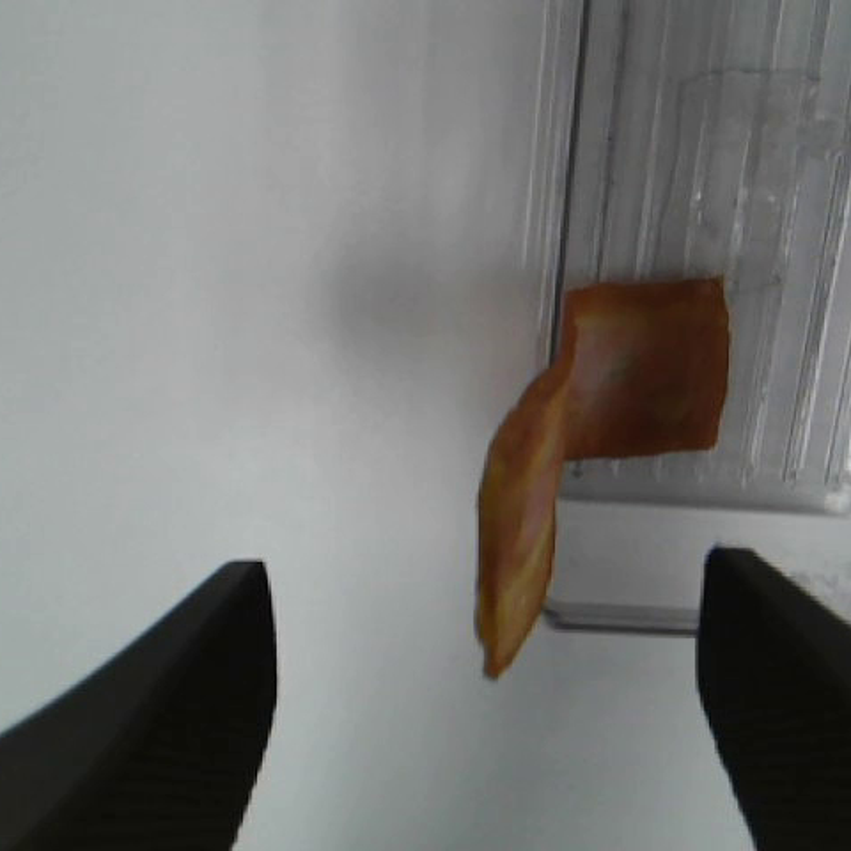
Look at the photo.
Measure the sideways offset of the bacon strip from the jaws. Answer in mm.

right: 39 mm

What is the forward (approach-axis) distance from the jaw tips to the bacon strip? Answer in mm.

98 mm

